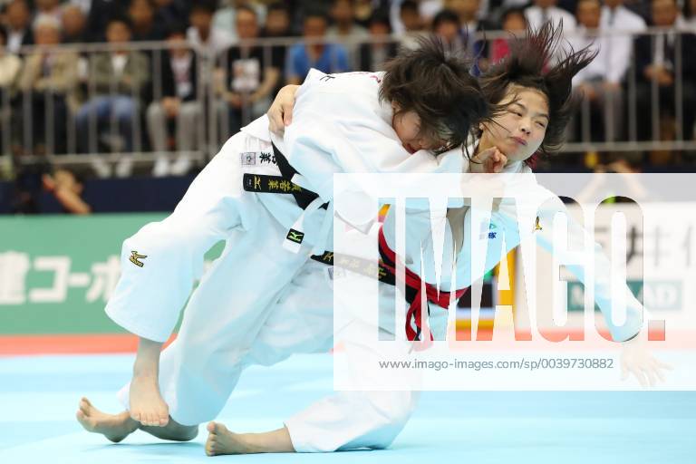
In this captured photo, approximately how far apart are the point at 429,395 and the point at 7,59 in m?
9.26

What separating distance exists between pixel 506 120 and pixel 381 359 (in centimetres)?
87

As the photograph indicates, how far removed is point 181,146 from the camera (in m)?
18.5

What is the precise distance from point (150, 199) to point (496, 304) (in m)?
3.39

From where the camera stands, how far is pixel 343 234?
23.0 feet

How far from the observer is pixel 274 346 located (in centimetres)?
737

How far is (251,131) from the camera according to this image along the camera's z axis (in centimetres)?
723

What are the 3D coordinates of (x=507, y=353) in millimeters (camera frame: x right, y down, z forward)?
(912, 699, 12797)

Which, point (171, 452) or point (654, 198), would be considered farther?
point (654, 198)

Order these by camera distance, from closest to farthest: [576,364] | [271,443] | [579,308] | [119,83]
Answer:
1. [271,443]
2. [576,364]
3. [579,308]
4. [119,83]

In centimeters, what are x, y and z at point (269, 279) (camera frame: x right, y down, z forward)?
(-25, 15, 714)

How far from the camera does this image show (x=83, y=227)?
1642cm

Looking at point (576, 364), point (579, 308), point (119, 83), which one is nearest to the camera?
point (576, 364)

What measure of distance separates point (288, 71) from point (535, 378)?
24.5ft

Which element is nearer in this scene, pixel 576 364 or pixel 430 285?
pixel 430 285

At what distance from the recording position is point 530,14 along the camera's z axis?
18.4 meters

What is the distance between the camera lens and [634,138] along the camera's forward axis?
17.9 meters

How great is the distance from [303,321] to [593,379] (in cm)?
426

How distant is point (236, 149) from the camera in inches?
283

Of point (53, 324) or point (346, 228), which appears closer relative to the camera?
point (346, 228)

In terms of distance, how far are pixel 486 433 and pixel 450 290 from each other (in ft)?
2.28

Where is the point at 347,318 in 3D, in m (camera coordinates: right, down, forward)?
(0.00, 0.27, 7.08)

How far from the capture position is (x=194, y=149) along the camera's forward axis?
60.8 ft
